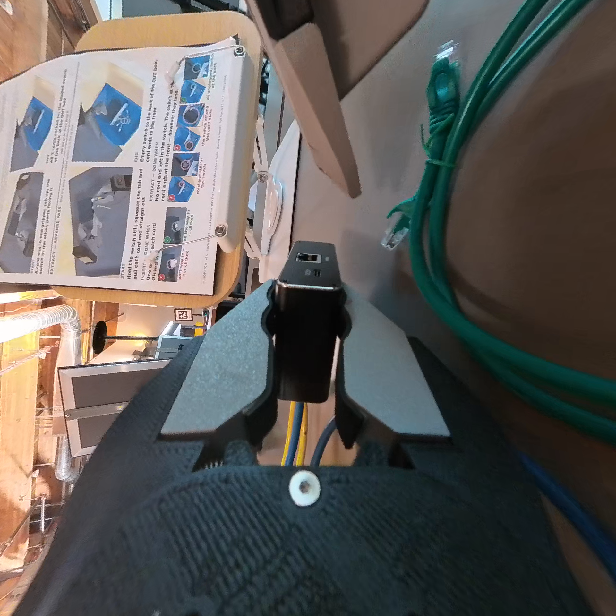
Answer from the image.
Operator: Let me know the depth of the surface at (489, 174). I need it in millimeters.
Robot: It's about 110mm away.
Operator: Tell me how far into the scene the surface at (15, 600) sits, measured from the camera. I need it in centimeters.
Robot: Around 357.2cm.
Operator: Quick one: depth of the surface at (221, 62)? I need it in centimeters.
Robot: Somewhere near 28.2cm.
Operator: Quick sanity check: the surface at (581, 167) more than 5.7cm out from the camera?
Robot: yes
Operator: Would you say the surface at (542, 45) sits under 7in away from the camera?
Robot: yes
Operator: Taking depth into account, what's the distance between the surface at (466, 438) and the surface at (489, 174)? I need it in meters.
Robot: Looks like 0.107m.
